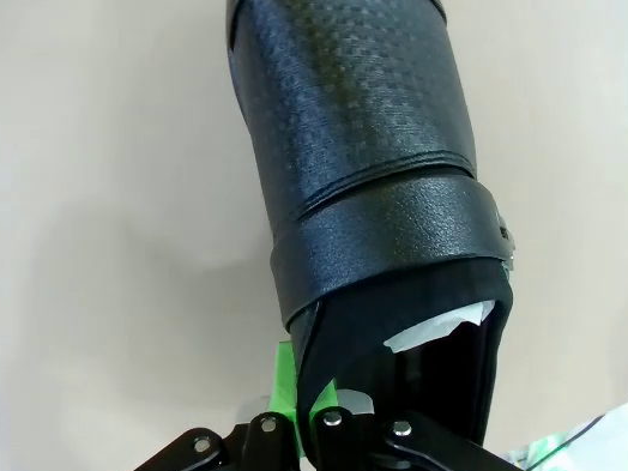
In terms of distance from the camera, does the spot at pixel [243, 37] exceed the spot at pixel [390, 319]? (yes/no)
yes
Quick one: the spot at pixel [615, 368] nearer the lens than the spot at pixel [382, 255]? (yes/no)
no
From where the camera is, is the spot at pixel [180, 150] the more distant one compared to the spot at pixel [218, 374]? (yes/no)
no
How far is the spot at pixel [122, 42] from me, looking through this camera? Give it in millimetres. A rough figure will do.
195 millimeters
